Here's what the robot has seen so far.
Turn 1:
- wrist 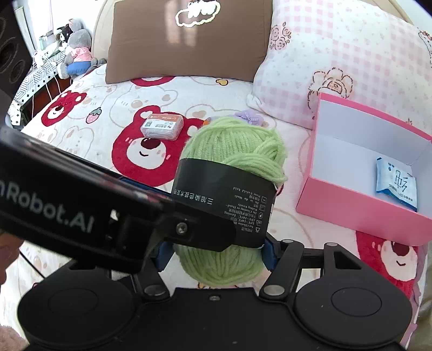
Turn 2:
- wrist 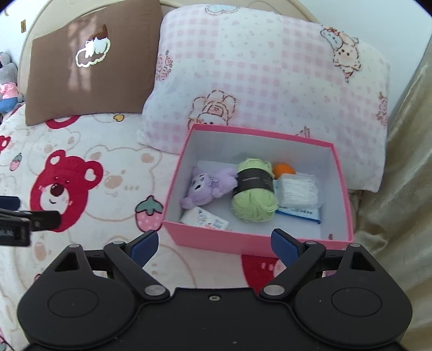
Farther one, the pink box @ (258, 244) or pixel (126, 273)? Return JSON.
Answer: {"estimate": "pink box @ (258, 244)"}
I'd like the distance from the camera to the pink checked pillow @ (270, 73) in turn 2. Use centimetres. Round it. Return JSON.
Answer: {"estimate_cm": 36}
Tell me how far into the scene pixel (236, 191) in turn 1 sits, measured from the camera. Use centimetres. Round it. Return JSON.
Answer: {"estimate_cm": 10}
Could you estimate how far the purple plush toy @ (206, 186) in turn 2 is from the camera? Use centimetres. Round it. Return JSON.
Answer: {"estimate_cm": 36}
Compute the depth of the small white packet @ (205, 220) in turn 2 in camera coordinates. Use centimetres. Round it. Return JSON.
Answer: {"estimate_cm": 35}
